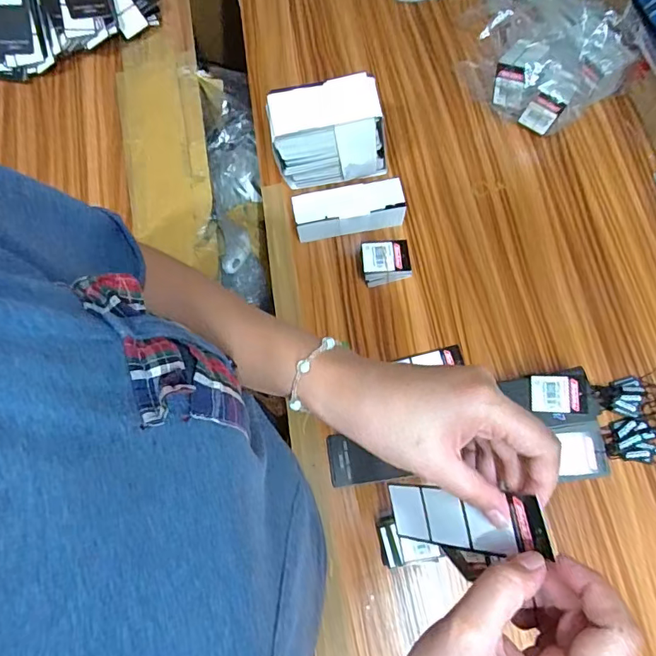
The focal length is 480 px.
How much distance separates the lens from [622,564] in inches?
17.90

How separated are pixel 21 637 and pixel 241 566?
0.088 meters

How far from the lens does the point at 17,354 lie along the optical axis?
0.159 meters

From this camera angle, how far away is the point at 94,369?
0.591 feet

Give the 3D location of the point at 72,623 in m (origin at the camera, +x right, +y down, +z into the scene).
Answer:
(-0.082, 0.095, 0.155)

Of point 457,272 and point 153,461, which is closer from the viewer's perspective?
point 153,461

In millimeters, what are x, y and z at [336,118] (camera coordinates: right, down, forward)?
(9, -211, 488)

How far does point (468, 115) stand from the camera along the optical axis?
0.620 metres

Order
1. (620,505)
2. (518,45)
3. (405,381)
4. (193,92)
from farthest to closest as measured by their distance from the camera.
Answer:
(193,92) → (518,45) → (620,505) → (405,381)

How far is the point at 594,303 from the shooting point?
0.551 meters

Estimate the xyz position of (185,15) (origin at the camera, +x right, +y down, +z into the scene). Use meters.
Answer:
(-0.206, -0.451, 0.700)

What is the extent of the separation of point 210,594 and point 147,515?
0.043 metres

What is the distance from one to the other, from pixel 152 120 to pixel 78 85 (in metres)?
0.131

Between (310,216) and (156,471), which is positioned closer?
(156,471)

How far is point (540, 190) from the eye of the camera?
0.579m

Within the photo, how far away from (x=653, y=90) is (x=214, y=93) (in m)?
0.550

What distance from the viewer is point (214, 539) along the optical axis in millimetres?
203

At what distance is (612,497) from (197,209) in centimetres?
54.1

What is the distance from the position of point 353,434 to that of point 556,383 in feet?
0.946

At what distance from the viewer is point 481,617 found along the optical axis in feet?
0.695

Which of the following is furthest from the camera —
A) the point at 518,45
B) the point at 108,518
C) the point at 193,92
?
the point at 193,92

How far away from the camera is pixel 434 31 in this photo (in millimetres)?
649

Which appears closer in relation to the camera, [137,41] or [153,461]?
[153,461]
